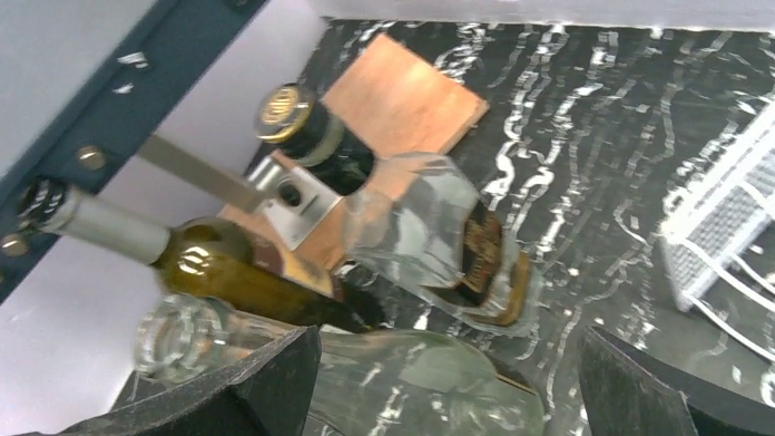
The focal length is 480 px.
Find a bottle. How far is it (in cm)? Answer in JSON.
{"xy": [211, 259], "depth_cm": 32.1}
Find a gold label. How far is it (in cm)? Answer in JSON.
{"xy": [280, 106], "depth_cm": 20.1}
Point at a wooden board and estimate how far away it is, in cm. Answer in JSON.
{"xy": [408, 110], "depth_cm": 55.6}
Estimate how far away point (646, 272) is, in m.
0.388
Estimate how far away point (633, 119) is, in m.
0.439
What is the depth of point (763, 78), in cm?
39.9
